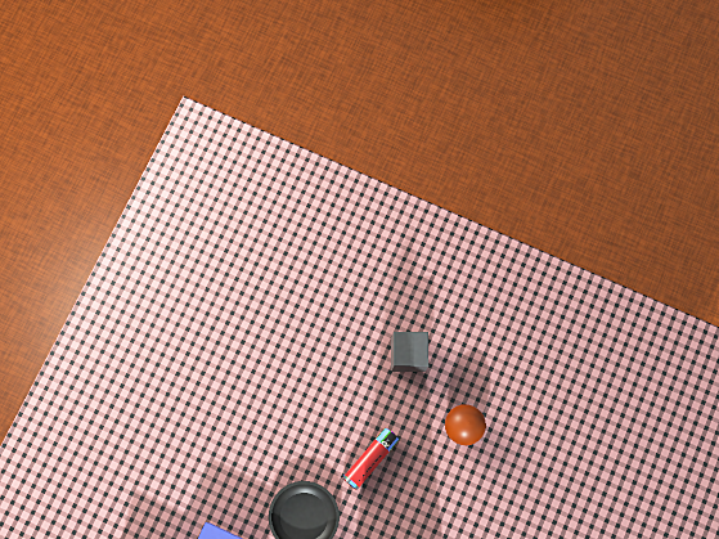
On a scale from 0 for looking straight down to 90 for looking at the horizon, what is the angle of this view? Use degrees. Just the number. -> 15
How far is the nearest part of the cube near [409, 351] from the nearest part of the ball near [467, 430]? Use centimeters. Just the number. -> 4.6
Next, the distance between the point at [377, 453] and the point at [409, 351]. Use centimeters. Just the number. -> 10.4
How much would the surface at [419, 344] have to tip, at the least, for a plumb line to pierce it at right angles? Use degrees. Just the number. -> 0
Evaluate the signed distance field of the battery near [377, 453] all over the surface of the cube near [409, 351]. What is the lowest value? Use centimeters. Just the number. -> 5.8
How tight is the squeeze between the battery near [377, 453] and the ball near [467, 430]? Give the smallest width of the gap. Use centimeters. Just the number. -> 4.6
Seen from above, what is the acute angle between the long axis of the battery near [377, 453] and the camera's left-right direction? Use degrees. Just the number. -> 50
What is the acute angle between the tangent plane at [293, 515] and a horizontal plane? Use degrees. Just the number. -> 0
